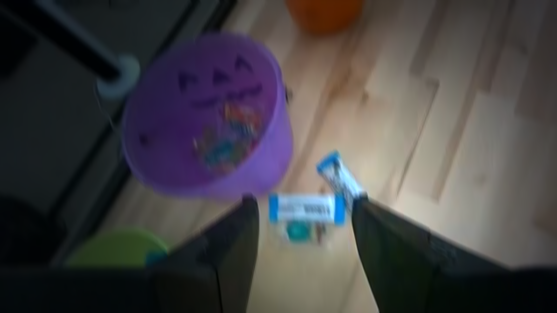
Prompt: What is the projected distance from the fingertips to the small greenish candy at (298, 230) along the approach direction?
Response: 19.5 cm.

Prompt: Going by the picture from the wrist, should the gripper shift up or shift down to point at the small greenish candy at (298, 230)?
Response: It has to go down to point at the small greenish candy at (298, 230).

